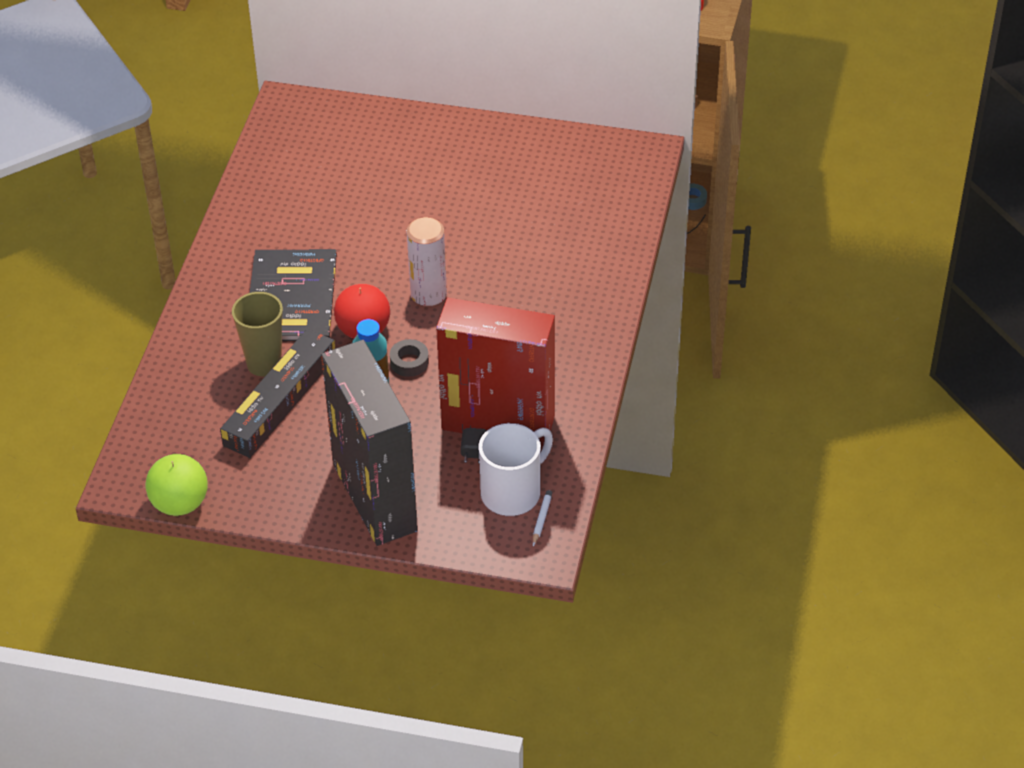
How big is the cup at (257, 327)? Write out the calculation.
Physical size ≈ 11.7 cm
Edges: (257, 292), (257, 374)
Apparent size = 374 − 292 = 82 px
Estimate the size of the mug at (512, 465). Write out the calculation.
Physical size ≈ 12.0 cm
Edges: (505, 514), (518, 425)
Apparent size = √((518 − 505)² + (514 − 425)²) = 90 px
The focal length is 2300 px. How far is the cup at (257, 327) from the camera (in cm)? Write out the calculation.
Distance from the camera = focal length × physical size / apparent size = 2300 × 11.7 / 82 = 328.2 cm
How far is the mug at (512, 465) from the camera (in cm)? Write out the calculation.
Distance from the camera = focal length × physical size / apparent size = 2300 × 12.0 / 90 = 306.7 cm
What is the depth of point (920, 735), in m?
3.801
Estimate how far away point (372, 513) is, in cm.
299.3
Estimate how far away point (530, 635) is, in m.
3.947
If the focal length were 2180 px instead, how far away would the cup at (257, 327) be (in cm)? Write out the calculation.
Distance from the camera = focal length × physical size / apparent size = 2180 × 11.7 / 82 = 311.0 cm
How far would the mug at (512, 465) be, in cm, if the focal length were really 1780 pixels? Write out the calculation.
Distance from the camera = focal length × physical size / apparent size = 1780 × 12.0 / 90 = 237.3 cm
